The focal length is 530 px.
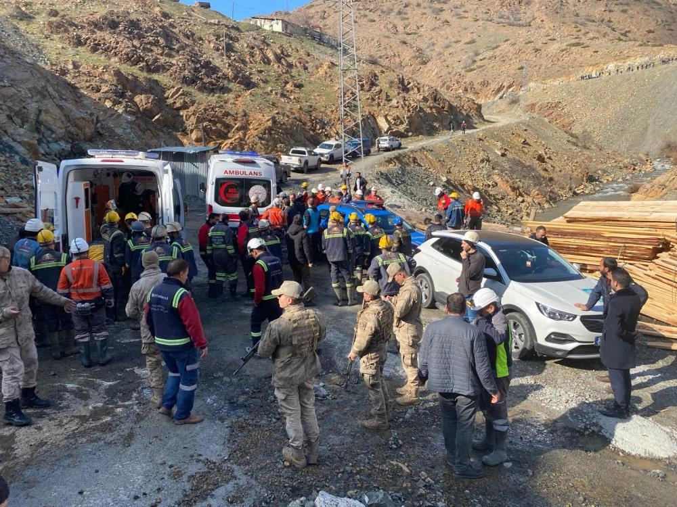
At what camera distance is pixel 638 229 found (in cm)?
1112

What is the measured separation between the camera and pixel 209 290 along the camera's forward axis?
1000cm

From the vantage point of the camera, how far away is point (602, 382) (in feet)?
22.2

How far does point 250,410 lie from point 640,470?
12.8 ft

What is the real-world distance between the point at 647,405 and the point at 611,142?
5492 cm

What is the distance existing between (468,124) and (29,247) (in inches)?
1732

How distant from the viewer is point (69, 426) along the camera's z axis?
530 cm

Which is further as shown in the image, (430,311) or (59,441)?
(430,311)

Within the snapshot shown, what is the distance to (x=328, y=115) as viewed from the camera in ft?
129

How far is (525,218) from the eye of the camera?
29.6m

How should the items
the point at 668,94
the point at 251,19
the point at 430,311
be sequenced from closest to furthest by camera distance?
the point at 430,311 < the point at 668,94 < the point at 251,19

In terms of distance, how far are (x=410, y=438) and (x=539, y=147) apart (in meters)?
41.0

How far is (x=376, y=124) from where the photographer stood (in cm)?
4147

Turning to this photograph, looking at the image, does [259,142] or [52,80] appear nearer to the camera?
[52,80]

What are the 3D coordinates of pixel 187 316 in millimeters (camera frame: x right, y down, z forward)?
(-1420, 597, 4965)

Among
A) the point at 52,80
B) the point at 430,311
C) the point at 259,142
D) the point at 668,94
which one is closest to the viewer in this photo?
the point at 430,311

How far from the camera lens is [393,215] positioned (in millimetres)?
12227

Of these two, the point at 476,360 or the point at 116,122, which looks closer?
the point at 476,360

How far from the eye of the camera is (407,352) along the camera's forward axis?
6.13 meters

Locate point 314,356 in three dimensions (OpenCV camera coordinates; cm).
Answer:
(-22, 92, 471)

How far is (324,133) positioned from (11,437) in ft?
114

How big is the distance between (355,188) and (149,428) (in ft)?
47.1

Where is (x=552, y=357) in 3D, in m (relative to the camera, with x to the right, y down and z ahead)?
(2.92, 1.42, 7.18)
